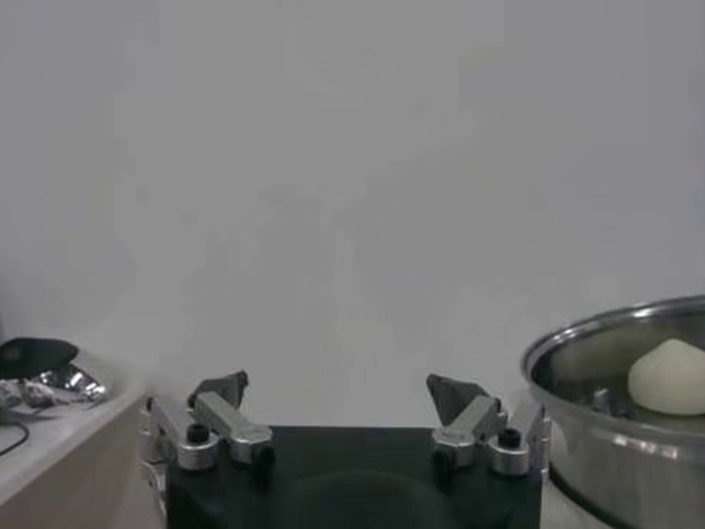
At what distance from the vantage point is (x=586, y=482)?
1.045ft

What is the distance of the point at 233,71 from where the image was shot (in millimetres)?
673

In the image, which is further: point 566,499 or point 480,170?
point 480,170

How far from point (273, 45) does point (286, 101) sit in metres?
0.081

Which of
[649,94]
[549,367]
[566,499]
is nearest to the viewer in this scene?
[566,499]

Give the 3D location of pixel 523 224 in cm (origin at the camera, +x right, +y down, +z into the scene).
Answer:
(23.6, -5.5, 67.2)

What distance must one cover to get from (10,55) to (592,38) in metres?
0.842

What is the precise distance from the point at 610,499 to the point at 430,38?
58.1cm

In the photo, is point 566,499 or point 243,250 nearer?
point 566,499

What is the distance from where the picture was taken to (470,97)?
0.661m

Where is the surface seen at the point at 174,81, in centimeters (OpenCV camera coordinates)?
(-26.3, -26.9, 67.8)

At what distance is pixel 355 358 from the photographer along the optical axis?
0.702 meters

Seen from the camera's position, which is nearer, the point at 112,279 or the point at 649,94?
the point at 649,94

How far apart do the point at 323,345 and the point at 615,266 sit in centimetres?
42.2

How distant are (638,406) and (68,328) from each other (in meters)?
0.766

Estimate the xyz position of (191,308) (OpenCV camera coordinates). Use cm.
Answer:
(-24.7, 6.7, 70.7)

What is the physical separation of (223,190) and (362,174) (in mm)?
207

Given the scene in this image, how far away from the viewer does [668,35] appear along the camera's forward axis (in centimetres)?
63.9

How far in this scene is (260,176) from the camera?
685 mm

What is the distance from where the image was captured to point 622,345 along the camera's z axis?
479mm

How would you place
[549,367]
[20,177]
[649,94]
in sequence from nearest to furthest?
1. [549,367]
2. [649,94]
3. [20,177]

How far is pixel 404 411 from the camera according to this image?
2.311 ft

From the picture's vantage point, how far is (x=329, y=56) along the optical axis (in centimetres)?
66.5
